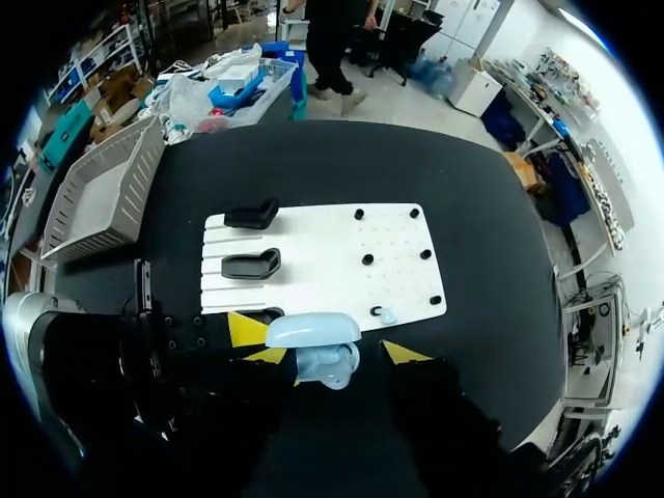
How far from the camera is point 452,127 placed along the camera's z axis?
1674mm

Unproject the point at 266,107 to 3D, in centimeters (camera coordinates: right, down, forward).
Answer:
(-20.5, -44.6, 49.9)

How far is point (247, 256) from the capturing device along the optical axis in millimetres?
215

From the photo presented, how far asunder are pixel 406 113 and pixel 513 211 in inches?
70.31

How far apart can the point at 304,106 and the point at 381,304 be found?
4.279ft

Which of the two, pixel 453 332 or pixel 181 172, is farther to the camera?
pixel 181 172

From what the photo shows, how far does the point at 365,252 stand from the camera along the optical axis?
10.35 inches

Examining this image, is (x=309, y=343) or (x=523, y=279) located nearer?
(x=309, y=343)

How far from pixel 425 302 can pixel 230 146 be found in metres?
0.381

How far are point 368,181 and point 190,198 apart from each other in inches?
10.63

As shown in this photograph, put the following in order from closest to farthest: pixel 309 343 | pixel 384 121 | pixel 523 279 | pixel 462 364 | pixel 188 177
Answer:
pixel 309 343
pixel 462 364
pixel 188 177
pixel 523 279
pixel 384 121

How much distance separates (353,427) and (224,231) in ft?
0.941

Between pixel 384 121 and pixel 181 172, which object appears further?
pixel 384 121

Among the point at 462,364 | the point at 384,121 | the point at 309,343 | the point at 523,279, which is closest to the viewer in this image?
the point at 309,343

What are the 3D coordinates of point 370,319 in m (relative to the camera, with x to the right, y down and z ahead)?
(0.039, 0.066, 0.240)

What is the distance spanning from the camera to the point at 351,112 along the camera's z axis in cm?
148.8

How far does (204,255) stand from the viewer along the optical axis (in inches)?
9.22

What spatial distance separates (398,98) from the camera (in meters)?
1.696

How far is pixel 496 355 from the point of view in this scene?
0.827 ft

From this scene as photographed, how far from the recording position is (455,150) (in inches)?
14.75

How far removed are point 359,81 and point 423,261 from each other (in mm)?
2369

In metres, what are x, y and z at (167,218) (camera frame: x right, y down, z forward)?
(-0.251, -0.063, 0.250)

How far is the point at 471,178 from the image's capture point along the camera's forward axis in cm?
35.3
